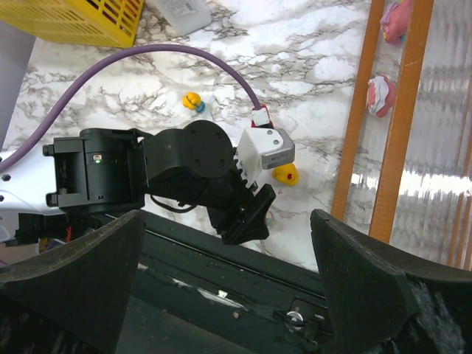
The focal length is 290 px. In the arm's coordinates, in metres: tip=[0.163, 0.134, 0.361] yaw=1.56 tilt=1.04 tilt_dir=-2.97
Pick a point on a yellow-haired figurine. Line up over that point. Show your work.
Yellow-haired figurine: at (192, 101)
Where the gripper would land: (296, 219)
Error right in the picture ≈ -0.165 m
Error up in the picture ≈ 0.205 m
Picture right, in the arm's axes = (cos(yaw), sin(yaw)) = (cos(1.56), sin(1.56)) = (0.011, 1.000)
Picture up, in the arm's axes = (-sin(yaw), cos(yaw)) = (-1.000, 0.011)
Move = error right × picture right + error up × picture up = -0.165 × (0.011, 1.000) + 0.205 × (-1.000, 0.011) = (-0.207, -0.163) m
Target = tip + move = (0.163, 0.134) + (-0.207, -0.163) = (-0.044, -0.029) m
Distance to move = √((-0.207)² + (-0.163)²) = 0.263 m
Lined up to begin with (within 0.02 m)? 0.263 ≥ 0.02, so no
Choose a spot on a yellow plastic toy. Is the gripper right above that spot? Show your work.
Yellow plastic toy: at (285, 173)
Where the gripper would land: (296, 219)
Error right in the picture ≈ -0.008 m
Error up in the picture ≈ 0.069 m
Picture right, in the arm's axes = (cos(yaw), sin(yaw)) = (cos(1.56), sin(1.56)) = (0.011, 1.000)
Picture up, in the arm's axes = (-sin(yaw), cos(yaw)) = (-1.000, 0.011)
Move = error right × picture right + error up × picture up = -0.008 × (0.011, 1.000) + 0.069 × (-1.000, 0.011) = (-0.069, -0.007) m
Target = tip + move = (0.163, 0.134) + (-0.069, -0.007) = (0.094, 0.127) m
Distance to move = √((-0.069)² + (-0.007)²) = 0.069 m
Lined up (within 0.02 m)? 0.069 ≥ 0.02, so no
